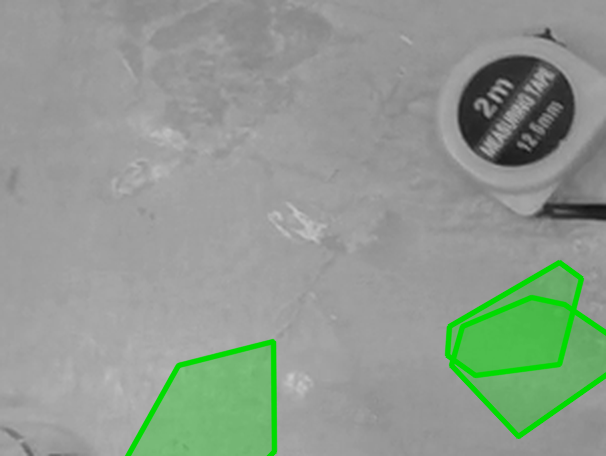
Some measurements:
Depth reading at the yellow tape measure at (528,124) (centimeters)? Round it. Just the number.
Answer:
31
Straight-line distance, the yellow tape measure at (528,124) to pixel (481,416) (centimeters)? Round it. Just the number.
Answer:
11
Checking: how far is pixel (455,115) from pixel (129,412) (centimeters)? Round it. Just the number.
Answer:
18
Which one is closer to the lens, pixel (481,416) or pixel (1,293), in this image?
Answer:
pixel (481,416)
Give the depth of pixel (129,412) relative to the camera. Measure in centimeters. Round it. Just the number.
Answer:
36
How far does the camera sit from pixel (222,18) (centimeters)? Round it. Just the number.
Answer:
38
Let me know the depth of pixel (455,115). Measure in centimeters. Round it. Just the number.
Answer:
32
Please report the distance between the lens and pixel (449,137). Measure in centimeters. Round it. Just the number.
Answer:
32
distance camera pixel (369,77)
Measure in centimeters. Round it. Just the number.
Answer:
35
